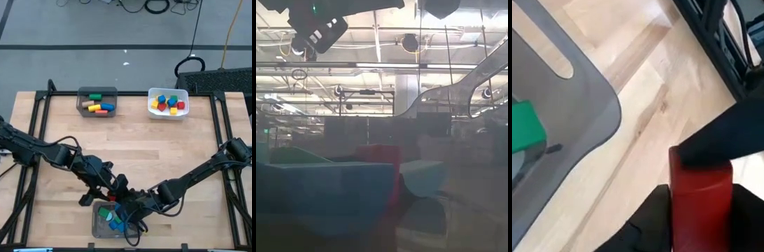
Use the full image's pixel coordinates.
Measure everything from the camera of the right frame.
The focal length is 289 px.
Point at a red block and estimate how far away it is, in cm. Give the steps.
Position in the image: (699, 211)
Endpoints: (671, 212), (730, 210)
Size in pixels = √((730 − 671)² + (212 − 210)²) = 59 px
Physical size ≈ 1.8 cm
Distance from the camera = focal length × physical size / size in pixels = 289 × 1.8 / 59 = 8.8 cm
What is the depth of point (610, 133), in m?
0.184
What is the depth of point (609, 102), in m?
0.185
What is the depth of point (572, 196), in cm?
23.9
